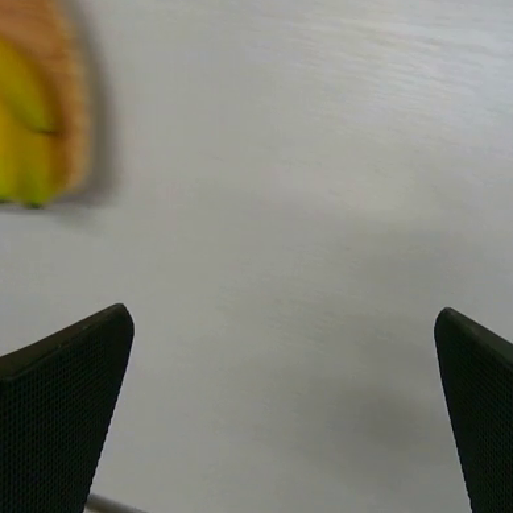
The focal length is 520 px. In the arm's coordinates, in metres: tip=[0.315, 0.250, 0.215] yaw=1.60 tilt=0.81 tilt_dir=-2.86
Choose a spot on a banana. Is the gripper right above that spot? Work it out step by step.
Banana: at (20, 81)
Where the gripper would land: (371, 252)
Error right in the picture ≈ -0.232 m
Error up in the picture ≈ 0.114 m
Picture right, in the arm's axes = (cos(yaw), sin(yaw)) = (cos(1.60), sin(1.60)) = (-0.029, 1.000)
Picture up, in the arm's axes = (-sin(yaw), cos(yaw)) = (-1.000, -0.029)
Move = error right · picture right + error up · picture up = -0.232 · (-0.029, 1.000) + 0.114 · (-1.000, -0.029) = (-0.107, -0.235) m
Goal = tip + move = (0.315, 0.250) + (-0.107, -0.235) = (0.208, 0.015) m
Distance to move = √((-0.107)² + (-0.235)²) = 0.258 m
Lined up (within 0.02 m)? 0.258 ≥ 0.02, so no
